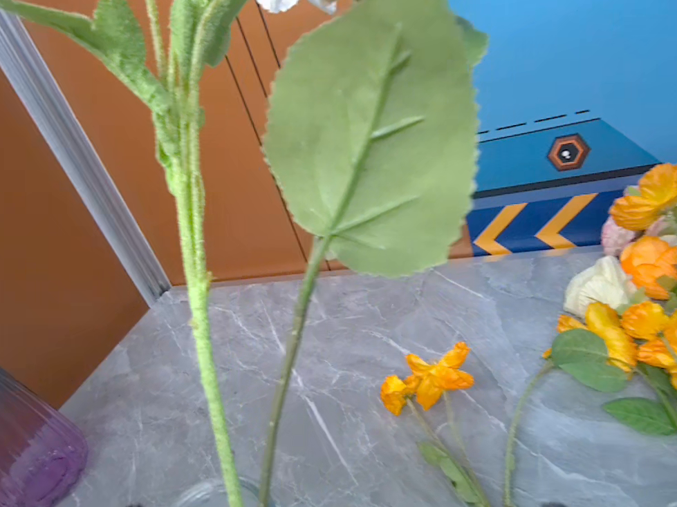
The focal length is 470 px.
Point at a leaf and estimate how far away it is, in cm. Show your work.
Pixel: (374, 112)
Opposite edges: (345, 13), (403, 274)
Size in the image = √((403 − 345)² + (274 − 13)²) = 267 px
True size ≈ 7.8 cm
Depth = focal length × true size / size in the image = 470 × 7.8 / 267 = 13.7 cm
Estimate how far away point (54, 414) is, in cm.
55.1
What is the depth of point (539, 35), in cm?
51.6
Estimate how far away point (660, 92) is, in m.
0.509
